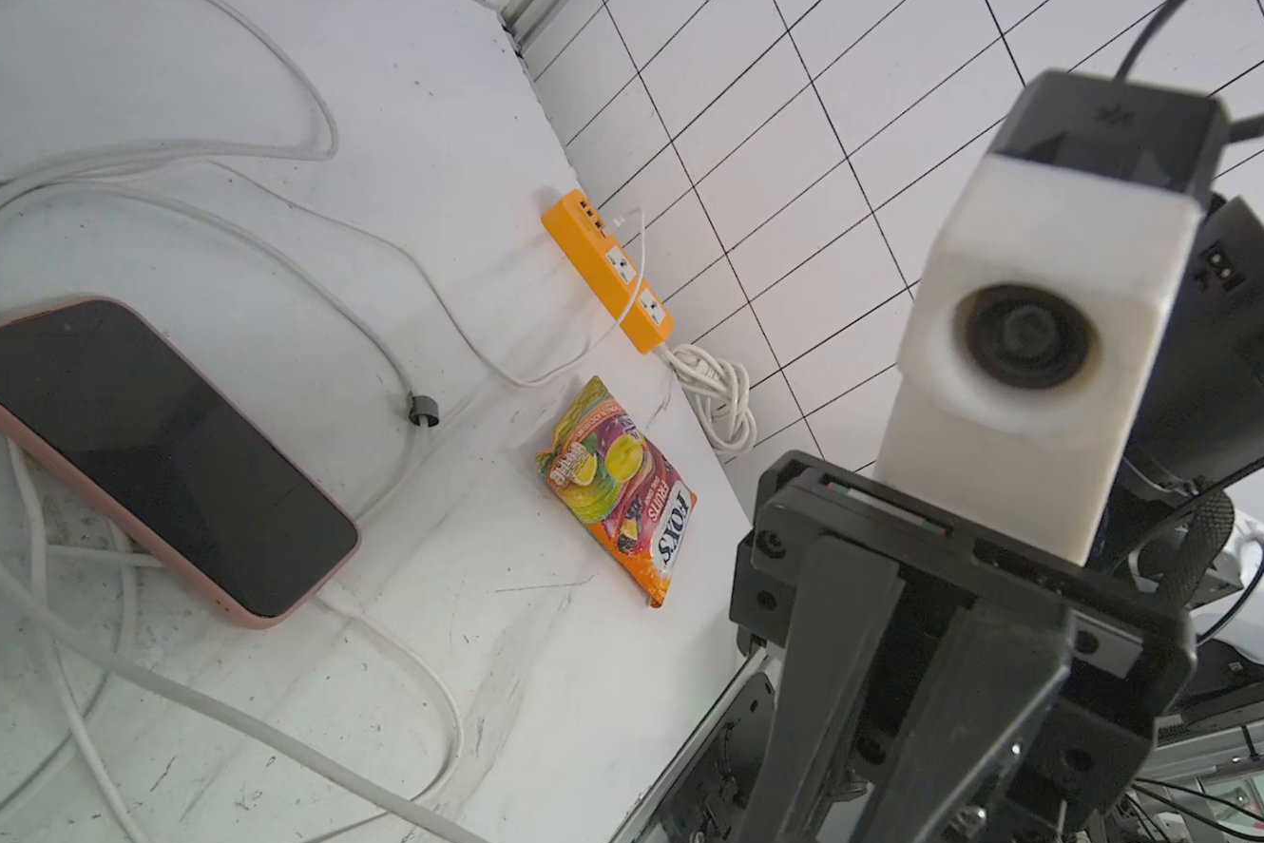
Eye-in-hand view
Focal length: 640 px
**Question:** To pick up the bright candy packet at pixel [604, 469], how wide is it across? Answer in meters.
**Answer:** That'd be about 0.145 m.

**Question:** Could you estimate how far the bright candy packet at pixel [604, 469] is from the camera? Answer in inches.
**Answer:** I'd say 20.3 in.

